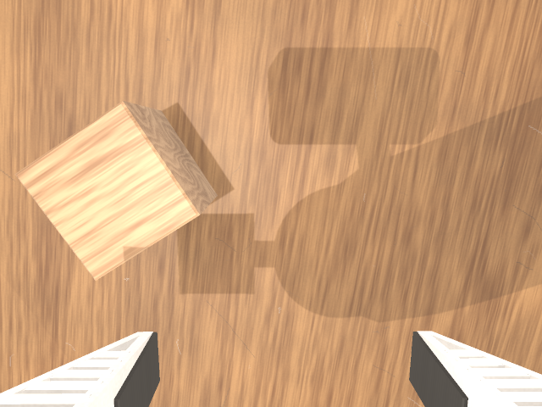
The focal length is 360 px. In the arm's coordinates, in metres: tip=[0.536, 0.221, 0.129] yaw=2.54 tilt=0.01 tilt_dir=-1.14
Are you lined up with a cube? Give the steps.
Cube: at (118, 186)
Where the gripper would land: (278, 266)
Error right in the image ≈ -0.061 m
Error up in the image ≈ 0.049 m
Image right, in the arm's axes = (cos(yaw), sin(yaw)) = (cos(2.54), sin(2.54)) = (-0.824, 0.566)
Image up, in the arm's axes = (-sin(yaw), cos(yaw)) = (-0.566, -0.824)
Move = error right × image right + error up × image up = -0.061 × (-0.824, 0.566) + 0.049 × (-0.566, -0.824) = (0.023, -0.075) m
Target = tip + move = (0.536, 0.221) + (0.023, -0.075) = (0.559, 0.146) m
Distance to move = √(0.023² + (-0.075)²) = 0.078 m
Lined up (within 0.02 m)? 0.078 ≥ 0.02, so no
